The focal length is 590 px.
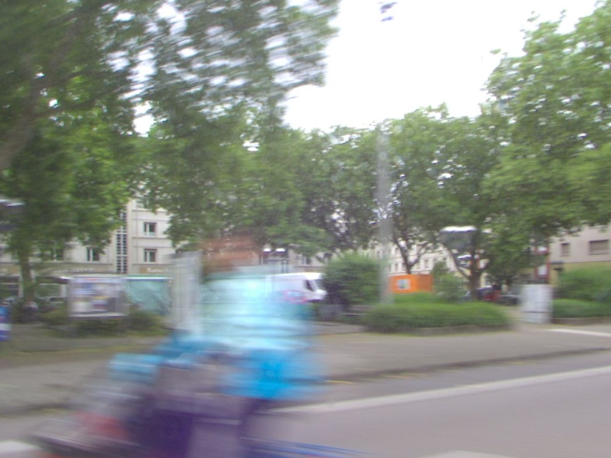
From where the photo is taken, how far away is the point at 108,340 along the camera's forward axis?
17.3m

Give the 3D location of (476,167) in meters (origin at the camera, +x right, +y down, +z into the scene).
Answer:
(15.19, -5.09, 53.58)

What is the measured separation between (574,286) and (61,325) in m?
21.7

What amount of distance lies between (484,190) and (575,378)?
1527 inches

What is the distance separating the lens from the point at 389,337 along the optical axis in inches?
746

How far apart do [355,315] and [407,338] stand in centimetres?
656

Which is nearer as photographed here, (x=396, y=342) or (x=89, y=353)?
(x=89, y=353)

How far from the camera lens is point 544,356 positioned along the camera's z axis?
1432 cm

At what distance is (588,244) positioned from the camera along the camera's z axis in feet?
221

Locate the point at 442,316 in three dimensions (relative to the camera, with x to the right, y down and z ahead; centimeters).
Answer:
(453, 280, 1943)

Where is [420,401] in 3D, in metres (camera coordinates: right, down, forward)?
(1.76, 2.54, 8.86)

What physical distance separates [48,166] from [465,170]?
130 ft

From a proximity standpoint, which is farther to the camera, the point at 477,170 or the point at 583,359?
the point at 477,170

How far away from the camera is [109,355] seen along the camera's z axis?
14050 mm

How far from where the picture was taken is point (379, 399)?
8.98m

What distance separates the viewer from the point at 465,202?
2286 inches

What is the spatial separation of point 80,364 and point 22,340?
7217mm

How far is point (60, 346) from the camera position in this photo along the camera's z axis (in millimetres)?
16019

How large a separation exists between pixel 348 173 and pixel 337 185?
2441mm

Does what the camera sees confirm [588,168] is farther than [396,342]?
Yes

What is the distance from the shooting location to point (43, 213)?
23720 millimetres

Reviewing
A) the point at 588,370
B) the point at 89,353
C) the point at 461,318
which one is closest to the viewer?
the point at 588,370

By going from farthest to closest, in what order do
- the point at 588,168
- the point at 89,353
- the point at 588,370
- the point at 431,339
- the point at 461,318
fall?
the point at 588,168
the point at 461,318
the point at 431,339
the point at 89,353
the point at 588,370
